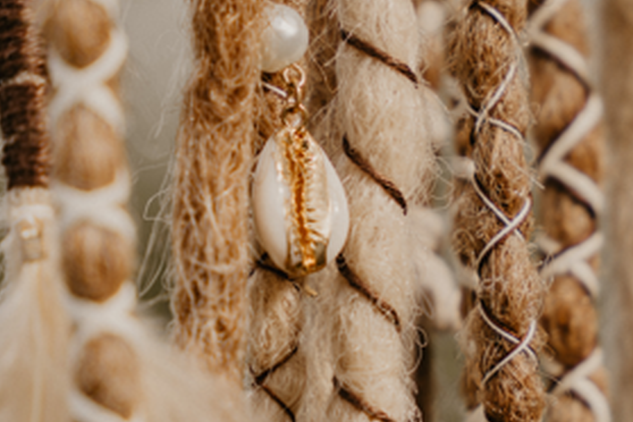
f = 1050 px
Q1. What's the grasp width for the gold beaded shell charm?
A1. 11 millimetres.

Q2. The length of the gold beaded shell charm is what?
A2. 26 millimetres.

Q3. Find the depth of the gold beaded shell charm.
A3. 131 millimetres.

